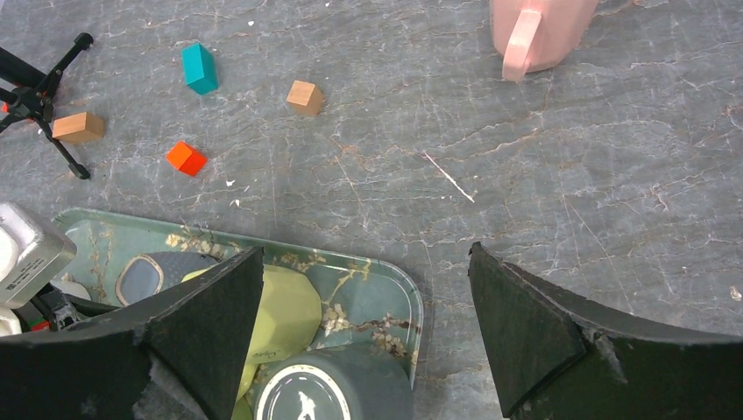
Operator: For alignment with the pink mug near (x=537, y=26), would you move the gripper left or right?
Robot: right
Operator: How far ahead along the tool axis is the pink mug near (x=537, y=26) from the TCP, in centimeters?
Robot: 18.3 cm
